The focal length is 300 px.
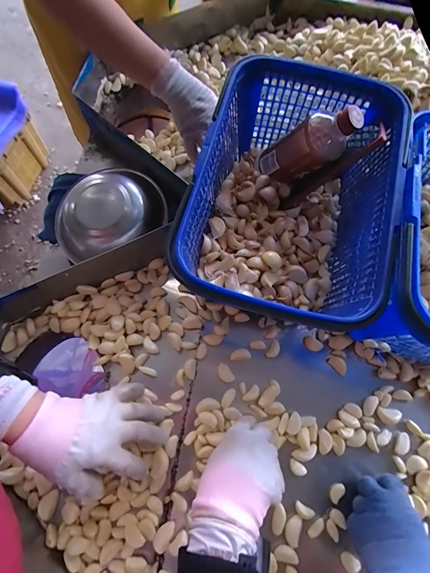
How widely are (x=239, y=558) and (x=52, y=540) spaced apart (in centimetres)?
24.4

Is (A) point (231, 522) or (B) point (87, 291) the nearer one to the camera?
(A) point (231, 522)

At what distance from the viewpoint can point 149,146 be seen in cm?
59.1

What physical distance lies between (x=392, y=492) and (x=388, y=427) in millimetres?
98

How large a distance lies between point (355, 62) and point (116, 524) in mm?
818

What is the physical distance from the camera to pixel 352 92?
1.329 feet

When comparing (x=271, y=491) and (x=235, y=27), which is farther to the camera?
(x=235, y=27)

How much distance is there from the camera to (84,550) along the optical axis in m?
0.362

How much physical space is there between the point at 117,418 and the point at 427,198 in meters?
0.563

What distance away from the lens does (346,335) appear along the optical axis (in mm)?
465

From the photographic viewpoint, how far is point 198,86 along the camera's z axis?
501 mm

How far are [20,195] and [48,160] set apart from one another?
0.232 metres

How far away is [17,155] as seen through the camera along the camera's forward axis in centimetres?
130.8

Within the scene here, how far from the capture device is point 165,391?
435 millimetres

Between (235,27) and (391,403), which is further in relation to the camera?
(235,27)

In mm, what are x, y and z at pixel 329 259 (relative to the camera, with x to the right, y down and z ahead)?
(174, -42, 454)

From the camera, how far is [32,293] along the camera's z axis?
43.6 centimetres

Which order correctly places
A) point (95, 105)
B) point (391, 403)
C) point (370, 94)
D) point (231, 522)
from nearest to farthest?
1. point (231, 522)
2. point (370, 94)
3. point (391, 403)
4. point (95, 105)

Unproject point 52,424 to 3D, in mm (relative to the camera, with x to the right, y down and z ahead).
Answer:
(-177, 151, 328)

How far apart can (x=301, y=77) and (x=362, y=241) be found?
0.236m

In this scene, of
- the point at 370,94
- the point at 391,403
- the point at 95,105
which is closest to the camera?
the point at 370,94

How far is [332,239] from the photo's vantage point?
45.0cm

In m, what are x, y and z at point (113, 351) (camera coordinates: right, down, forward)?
(-0.152, 0.098, 0.450)
